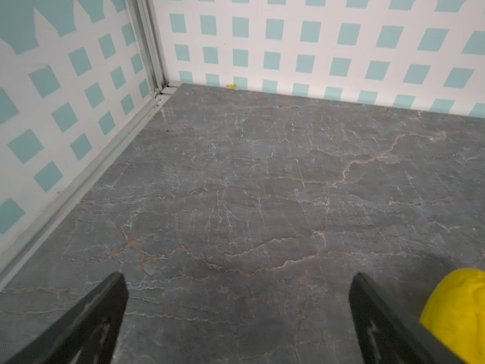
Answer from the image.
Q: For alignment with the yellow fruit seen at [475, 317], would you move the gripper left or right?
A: right
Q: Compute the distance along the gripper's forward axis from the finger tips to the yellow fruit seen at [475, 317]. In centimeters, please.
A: 2.3 centimeters
